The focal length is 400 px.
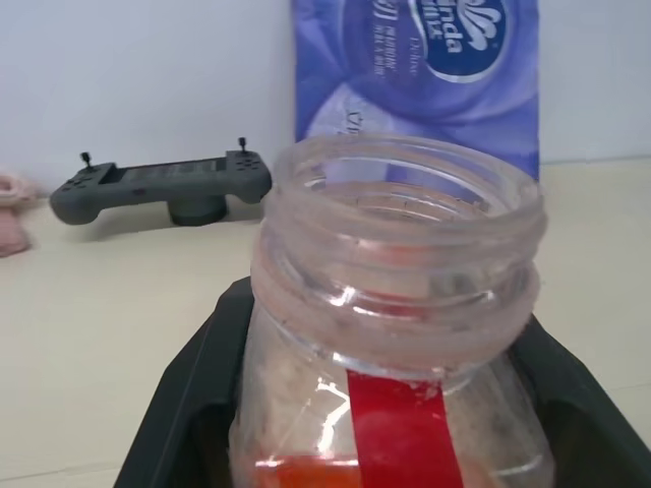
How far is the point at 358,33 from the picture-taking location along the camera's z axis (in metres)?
0.365

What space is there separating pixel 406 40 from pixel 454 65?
0.051 m

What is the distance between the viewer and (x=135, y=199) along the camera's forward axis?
383 millimetres

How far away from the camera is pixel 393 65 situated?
371mm

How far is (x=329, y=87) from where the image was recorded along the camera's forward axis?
36.7 cm

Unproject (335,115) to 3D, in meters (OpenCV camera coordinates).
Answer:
(0.008, -0.122, 0.369)

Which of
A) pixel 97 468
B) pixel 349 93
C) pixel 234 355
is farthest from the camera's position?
pixel 349 93

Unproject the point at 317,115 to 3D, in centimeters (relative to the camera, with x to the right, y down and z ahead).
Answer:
(-0.8, -12.2, 36.8)

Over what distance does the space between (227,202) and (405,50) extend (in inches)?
9.81

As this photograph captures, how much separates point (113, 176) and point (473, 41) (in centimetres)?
37.7

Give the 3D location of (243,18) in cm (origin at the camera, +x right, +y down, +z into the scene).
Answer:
(-8.4, -23.6, 40.8)

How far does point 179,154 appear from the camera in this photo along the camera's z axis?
45.9cm

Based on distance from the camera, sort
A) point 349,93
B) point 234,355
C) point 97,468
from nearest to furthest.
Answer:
point 234,355 → point 97,468 → point 349,93

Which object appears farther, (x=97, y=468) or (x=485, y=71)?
(x=485, y=71)

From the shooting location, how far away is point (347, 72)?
0.367 metres

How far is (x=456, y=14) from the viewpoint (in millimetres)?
375

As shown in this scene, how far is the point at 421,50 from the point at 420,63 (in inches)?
0.49

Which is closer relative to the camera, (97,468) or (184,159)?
(97,468)

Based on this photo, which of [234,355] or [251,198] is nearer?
[234,355]

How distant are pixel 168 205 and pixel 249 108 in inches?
5.54

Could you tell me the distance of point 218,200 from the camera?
1.376 feet

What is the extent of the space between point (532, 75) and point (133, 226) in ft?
1.404

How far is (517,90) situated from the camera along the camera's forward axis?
1.253ft
